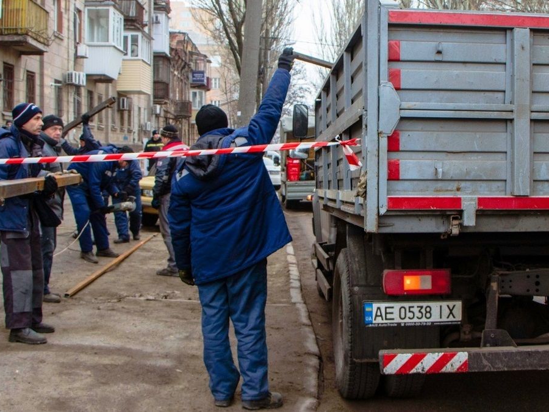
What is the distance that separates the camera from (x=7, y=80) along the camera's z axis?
2104cm

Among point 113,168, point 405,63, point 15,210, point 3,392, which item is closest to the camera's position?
point 405,63

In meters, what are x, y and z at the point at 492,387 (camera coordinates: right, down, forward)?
(1.48, 1.23, 4.89)

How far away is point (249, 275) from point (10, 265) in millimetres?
2097

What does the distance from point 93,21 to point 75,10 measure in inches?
152

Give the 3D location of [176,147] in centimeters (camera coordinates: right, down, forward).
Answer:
(-100, -60, 752)

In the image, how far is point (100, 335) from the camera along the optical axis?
589 centimetres

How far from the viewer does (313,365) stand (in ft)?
17.5

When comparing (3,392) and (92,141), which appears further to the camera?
(92,141)

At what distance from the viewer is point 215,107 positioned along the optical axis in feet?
15.4

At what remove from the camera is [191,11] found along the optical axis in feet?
109

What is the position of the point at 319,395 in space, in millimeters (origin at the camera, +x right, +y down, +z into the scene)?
(294, 1238, 4762)

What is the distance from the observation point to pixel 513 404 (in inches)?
178

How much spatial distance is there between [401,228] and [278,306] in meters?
4.11

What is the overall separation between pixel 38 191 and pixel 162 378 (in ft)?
5.98

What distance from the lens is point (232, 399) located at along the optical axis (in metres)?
4.46

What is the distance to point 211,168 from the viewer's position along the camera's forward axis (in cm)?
427

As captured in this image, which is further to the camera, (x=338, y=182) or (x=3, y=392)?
(x=338, y=182)

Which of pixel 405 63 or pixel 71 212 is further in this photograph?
pixel 71 212

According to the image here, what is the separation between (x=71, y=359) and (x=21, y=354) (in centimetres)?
37

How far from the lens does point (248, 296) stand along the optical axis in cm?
441

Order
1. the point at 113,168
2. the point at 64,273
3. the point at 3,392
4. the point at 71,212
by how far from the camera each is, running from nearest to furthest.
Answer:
the point at 3,392 → the point at 64,273 → the point at 113,168 → the point at 71,212

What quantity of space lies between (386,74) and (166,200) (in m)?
5.72
